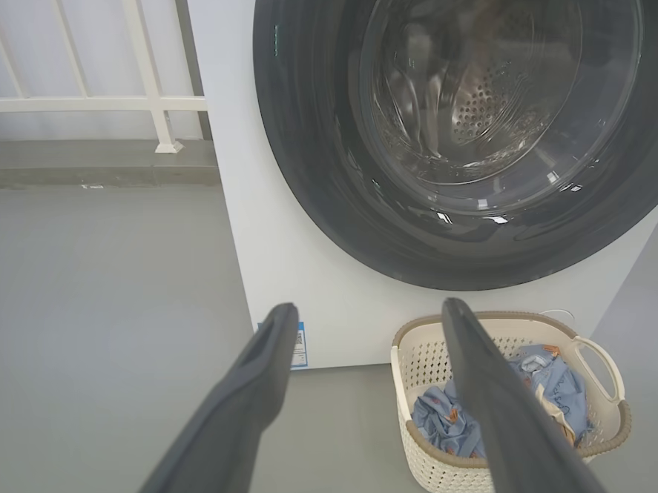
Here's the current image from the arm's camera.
[request] distance camera the surface at x=240, y=171
A. 42.3 cm
B. 20.1 cm
[reply] A
[request] How far back from the lens is the surface at x=51, y=259?
A. 43.8 cm
B. 95.0 cm
[reply] B
[request] farther from camera: the surface at x=547, y=64 than the surface at x=512, y=467?
A. No
B. Yes
[reply] B
[request] Depth reading at the surface at x=351, y=268?
A. 31.4 cm
B. 125.2 cm
C. 49.7 cm
D. 78.9 cm
[reply] C
[request] closer to camera: the surface at x=279, y=332 or the surface at x=4, y=338?
A. the surface at x=4, y=338
B. the surface at x=279, y=332
[reply] B
[request] Estimate, in the real 3D scene, the distance from the surface at x=351, y=268 to the surface at x=240, y=171.
A. 38.1 cm
B. 18.6 cm
[reply] B
